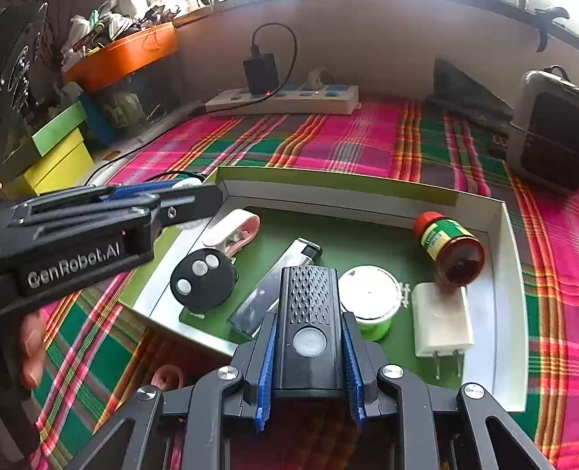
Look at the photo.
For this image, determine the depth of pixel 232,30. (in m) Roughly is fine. 0.41m
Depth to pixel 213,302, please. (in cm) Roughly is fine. 16cm
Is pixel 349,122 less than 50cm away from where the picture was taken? Yes
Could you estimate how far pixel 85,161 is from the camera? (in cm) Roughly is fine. 41cm
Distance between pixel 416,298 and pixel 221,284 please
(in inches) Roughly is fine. 5in
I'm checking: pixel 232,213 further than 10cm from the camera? Yes
